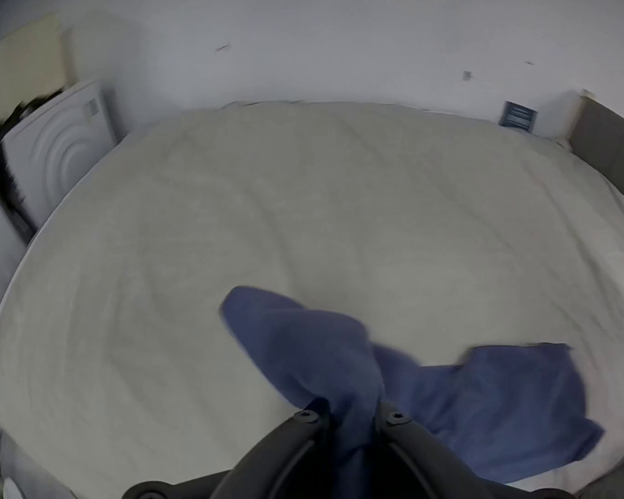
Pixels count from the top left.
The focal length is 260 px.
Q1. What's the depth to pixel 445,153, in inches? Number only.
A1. 22.9

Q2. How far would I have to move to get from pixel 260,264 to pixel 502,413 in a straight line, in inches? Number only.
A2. 13.7

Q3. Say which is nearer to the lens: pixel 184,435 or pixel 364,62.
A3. pixel 184,435

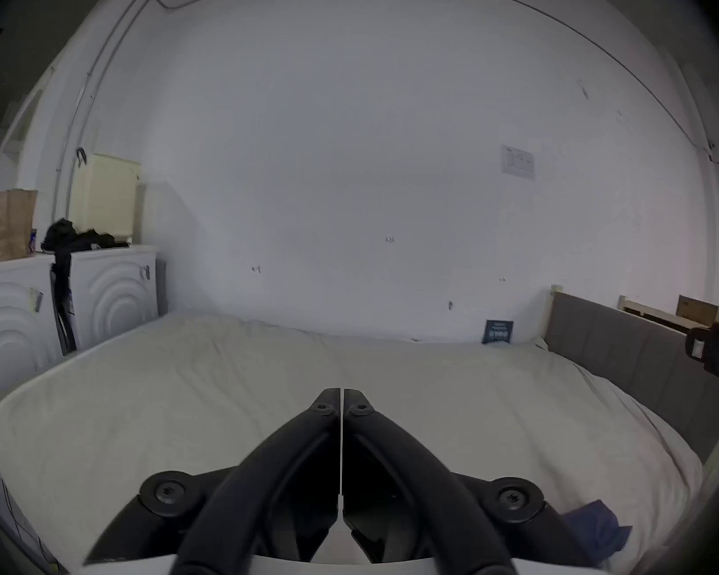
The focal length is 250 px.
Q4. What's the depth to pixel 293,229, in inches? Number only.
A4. 45.2

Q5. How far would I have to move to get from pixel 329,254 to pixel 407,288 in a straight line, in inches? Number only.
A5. 15.7

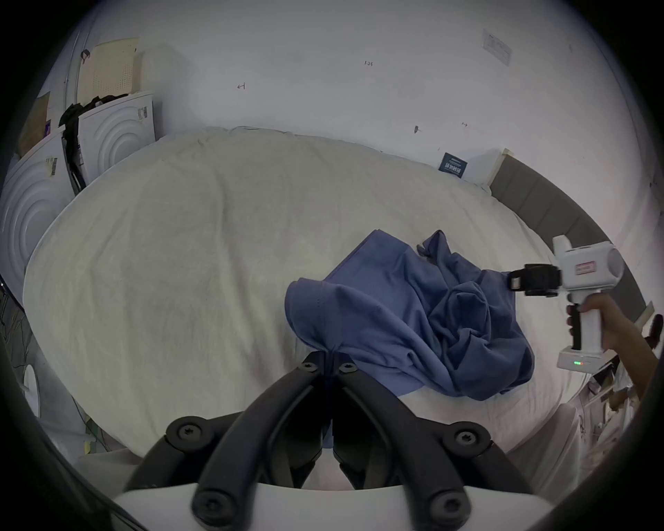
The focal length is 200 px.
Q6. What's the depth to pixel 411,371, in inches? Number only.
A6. 6.7

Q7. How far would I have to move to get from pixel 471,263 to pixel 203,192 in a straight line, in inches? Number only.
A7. 20.0

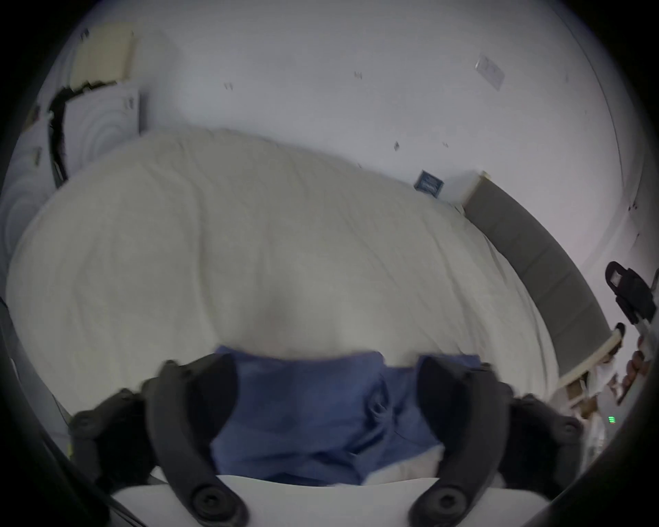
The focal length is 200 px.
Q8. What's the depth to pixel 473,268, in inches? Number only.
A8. 21.9

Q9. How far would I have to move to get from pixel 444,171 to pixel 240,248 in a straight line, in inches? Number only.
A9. 49.2

